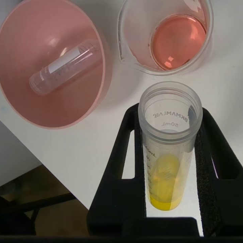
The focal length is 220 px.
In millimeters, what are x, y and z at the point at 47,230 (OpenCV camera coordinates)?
(-497, 745, 1560)

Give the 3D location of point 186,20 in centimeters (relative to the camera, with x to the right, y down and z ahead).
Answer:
(8.2, -12.6, 26.3)

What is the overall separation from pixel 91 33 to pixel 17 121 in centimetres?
21.7

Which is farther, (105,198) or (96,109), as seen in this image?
(96,109)

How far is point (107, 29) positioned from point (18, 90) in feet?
0.47

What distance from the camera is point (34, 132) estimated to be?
15.85 inches

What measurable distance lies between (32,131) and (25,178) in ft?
4.22

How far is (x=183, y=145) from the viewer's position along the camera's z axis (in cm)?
10.3

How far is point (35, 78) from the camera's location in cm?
29.7

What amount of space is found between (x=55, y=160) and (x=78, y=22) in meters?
0.23

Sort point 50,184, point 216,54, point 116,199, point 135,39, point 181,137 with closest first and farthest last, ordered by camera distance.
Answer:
point 116,199 → point 181,137 → point 135,39 → point 216,54 → point 50,184

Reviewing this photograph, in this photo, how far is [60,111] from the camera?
0.31 m

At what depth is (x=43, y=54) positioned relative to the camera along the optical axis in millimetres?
317

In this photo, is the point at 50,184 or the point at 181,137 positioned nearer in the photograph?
the point at 181,137

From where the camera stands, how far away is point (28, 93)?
30.8 centimetres

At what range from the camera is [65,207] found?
4.796 feet

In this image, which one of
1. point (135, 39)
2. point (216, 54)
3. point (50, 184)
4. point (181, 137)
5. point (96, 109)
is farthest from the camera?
point (50, 184)

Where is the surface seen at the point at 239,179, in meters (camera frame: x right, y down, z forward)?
(0.042, 0.021, 0.073)

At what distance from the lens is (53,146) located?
39.2cm

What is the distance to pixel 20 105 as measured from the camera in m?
0.29

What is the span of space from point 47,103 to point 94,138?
89 mm

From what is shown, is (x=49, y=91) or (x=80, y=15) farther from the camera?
(x=49, y=91)

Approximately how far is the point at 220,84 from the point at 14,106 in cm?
26.3
